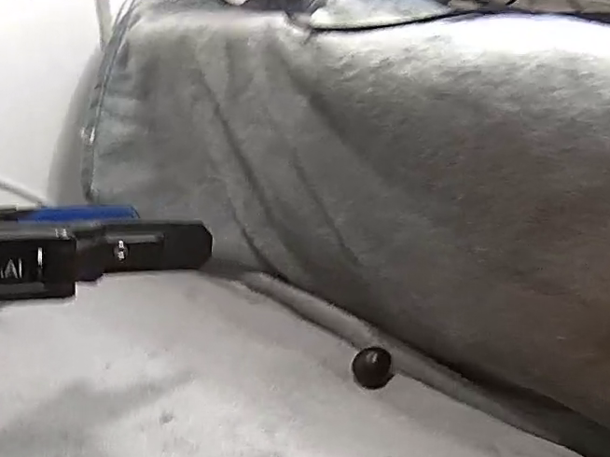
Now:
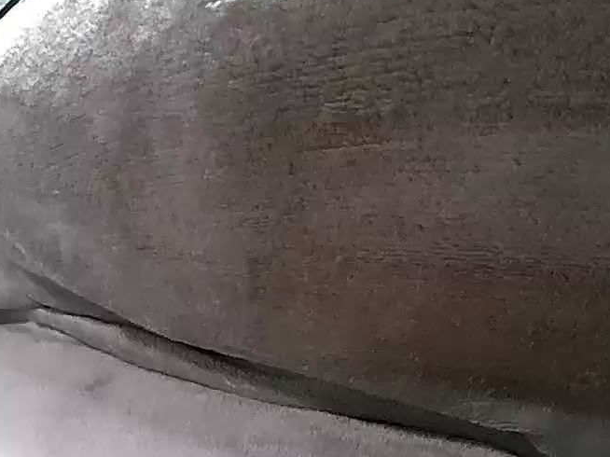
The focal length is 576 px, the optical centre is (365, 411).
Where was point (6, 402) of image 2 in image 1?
[217, 346]
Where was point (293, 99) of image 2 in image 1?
out of view
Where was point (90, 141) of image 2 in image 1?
[546, 181]
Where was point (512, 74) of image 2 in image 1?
out of view
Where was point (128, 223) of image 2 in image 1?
[524, 250]
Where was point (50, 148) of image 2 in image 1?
[489, 163]
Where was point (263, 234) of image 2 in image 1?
out of view
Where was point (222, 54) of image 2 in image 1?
out of view
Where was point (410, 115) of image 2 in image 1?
out of view
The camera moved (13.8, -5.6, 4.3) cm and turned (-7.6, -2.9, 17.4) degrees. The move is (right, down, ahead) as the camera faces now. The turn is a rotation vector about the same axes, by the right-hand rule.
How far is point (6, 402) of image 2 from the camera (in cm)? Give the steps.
In image 1: (217, 346)
Lens distortion: too large to triangulate
Depth ≈ 31.9 cm
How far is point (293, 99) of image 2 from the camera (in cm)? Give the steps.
In image 1: out of view, so can't triangulate
Depth ≈ 11.7 cm
